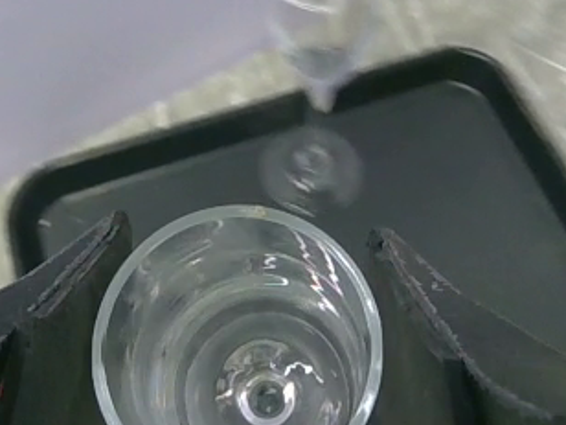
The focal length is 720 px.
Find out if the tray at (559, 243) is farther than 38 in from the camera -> No.
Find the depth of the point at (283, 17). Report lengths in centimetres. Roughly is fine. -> Approximately 32 cm.
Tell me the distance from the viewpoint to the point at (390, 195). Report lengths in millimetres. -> Approximately 470 mm.
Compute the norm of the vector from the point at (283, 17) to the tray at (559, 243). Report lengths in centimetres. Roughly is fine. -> Approximately 24 cm.
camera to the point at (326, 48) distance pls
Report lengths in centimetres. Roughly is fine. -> Approximately 33 cm.
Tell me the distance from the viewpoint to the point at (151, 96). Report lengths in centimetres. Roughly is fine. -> Approximately 50 cm.
